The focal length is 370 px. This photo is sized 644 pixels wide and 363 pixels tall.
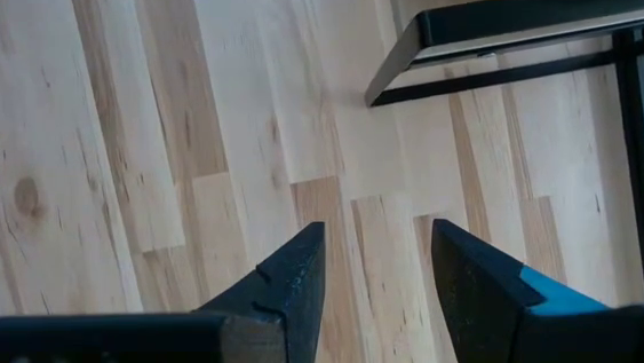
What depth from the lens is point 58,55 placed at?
285 millimetres

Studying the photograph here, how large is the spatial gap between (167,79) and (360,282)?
0.217 metres

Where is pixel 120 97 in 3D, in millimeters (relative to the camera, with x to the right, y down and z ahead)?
(-152, -63, 287)

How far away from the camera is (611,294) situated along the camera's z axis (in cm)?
29.7

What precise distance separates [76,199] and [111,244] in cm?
4.3

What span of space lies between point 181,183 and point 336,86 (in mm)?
142

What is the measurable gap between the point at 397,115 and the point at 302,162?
0.083 metres

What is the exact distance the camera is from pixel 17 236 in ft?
0.973

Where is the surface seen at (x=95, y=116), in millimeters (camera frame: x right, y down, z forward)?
(-171, -50, 289)

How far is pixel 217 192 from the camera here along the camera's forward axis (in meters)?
0.293

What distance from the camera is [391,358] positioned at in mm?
304

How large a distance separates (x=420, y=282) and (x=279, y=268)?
9.78 inches

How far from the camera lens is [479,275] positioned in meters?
0.073

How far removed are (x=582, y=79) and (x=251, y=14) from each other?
0.878ft

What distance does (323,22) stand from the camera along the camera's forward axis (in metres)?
0.281

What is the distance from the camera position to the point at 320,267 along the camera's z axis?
0.290 feet

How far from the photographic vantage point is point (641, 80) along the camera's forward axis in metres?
0.268

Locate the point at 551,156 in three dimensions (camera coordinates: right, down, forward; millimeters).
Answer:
(187, -20, 288)
